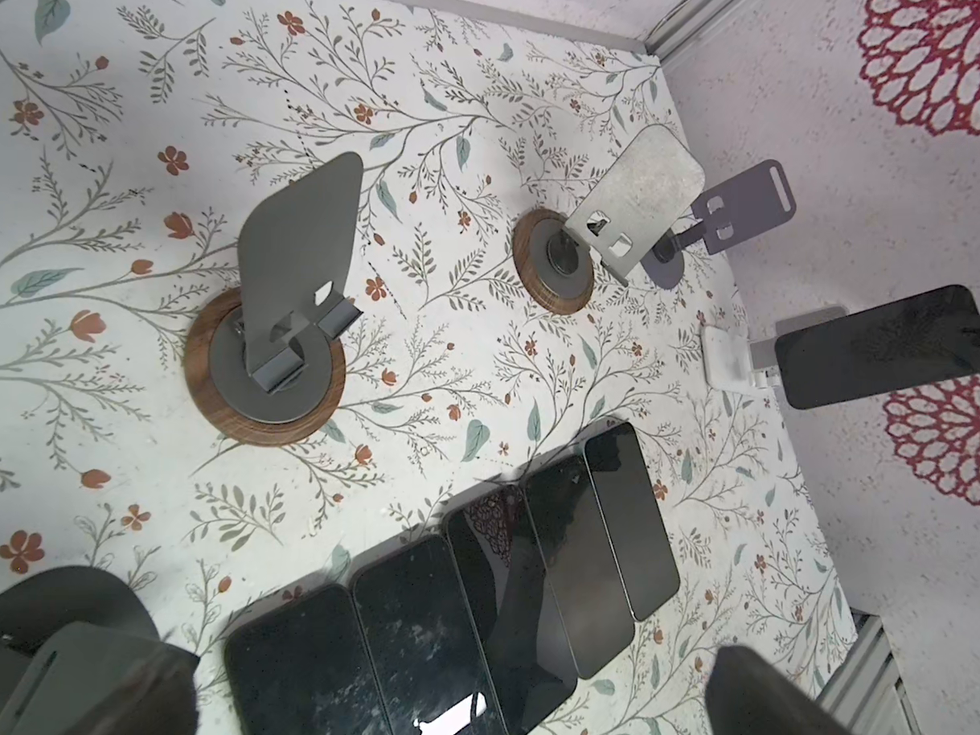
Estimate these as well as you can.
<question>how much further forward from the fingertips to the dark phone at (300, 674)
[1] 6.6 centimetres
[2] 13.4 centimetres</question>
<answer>2</answer>
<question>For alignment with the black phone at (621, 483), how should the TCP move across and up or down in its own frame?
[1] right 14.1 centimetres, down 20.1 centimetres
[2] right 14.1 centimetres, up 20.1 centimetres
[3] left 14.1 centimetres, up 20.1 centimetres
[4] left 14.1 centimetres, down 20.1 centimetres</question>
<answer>1</answer>
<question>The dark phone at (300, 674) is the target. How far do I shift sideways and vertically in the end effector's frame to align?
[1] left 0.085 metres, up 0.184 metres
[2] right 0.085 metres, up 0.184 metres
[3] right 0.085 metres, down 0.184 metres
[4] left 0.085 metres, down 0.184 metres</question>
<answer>4</answer>
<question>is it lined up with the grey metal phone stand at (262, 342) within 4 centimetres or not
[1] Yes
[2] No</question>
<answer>2</answer>
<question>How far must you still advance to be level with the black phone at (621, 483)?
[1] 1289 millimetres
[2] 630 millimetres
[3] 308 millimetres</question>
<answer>3</answer>
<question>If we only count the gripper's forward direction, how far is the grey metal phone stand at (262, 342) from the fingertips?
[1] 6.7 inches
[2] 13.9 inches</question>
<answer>1</answer>
